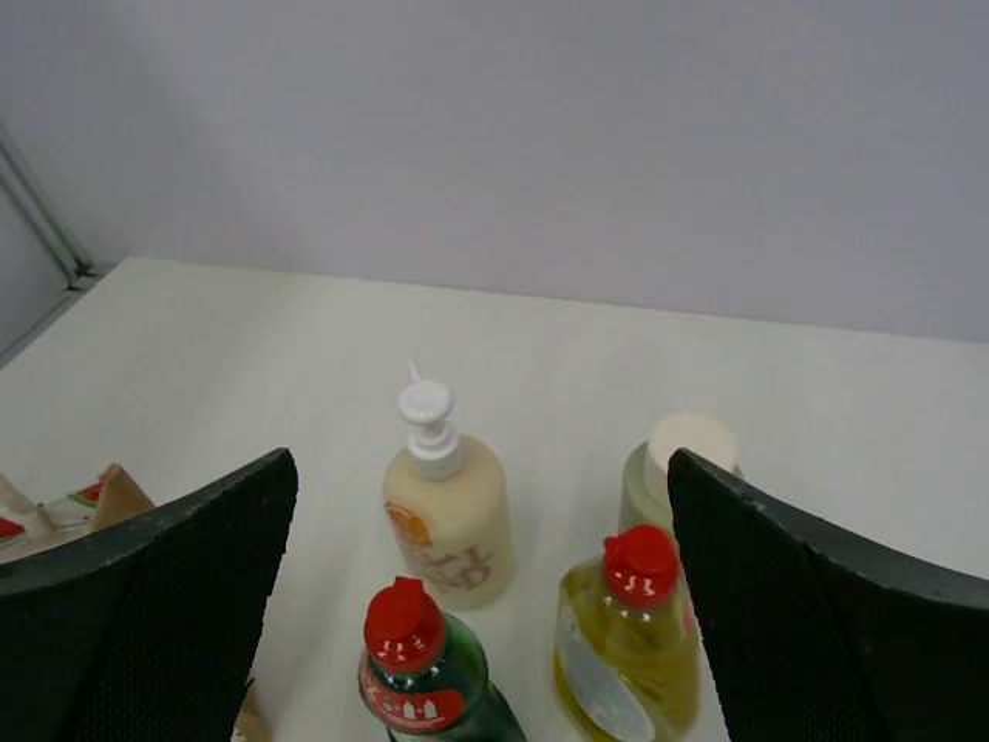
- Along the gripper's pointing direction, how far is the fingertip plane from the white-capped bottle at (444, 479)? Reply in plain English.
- 3.9 in.
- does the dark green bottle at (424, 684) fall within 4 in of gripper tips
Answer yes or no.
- no
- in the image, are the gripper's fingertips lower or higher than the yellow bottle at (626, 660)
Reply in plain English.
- The gripper's fingertips are higher in the image.
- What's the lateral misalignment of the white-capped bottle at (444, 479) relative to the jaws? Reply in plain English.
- Best guess: 1.0 in to the left.
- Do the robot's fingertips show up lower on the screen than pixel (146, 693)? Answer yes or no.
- No.
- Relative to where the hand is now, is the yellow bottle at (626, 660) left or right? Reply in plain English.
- I'd say right.
